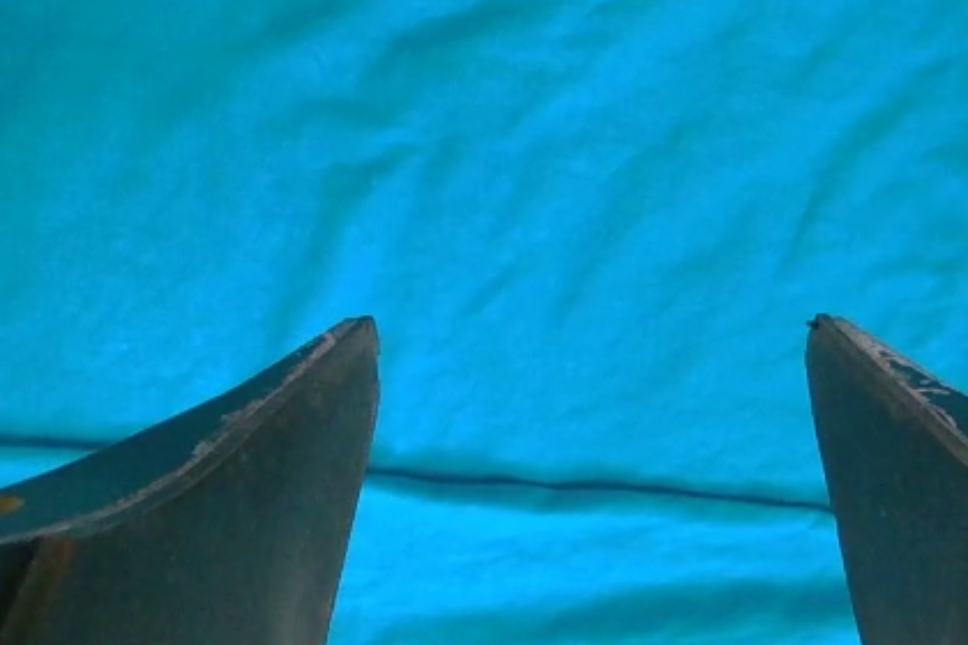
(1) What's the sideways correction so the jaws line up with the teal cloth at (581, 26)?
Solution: left 0.3 cm
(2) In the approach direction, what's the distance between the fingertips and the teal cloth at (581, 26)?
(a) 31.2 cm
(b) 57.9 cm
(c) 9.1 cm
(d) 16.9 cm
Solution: c
